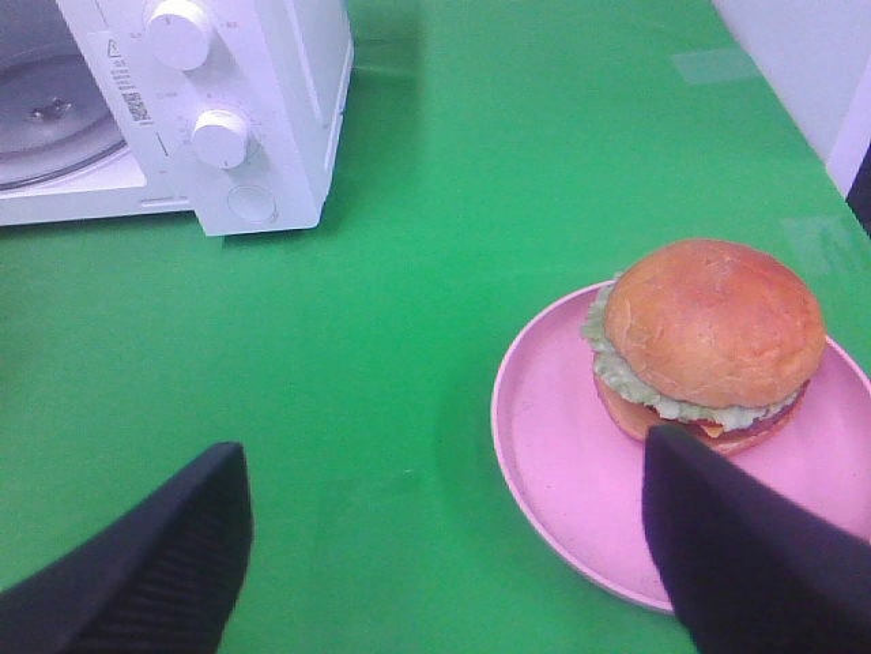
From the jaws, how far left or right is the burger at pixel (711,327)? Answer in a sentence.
Centering the tool tip on the burger at pixel (711,327) calls for a sideways translation of 13.8 centimeters right.
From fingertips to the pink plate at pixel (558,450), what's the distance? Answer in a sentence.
The pink plate at pixel (558,450) lies roughly 29.1 centimeters from the fingertips.
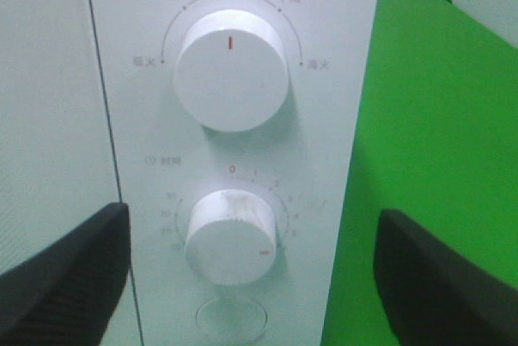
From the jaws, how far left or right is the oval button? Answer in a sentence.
Centering the tool tip on the oval button calls for a sideways translation of 1.2 centimeters left.
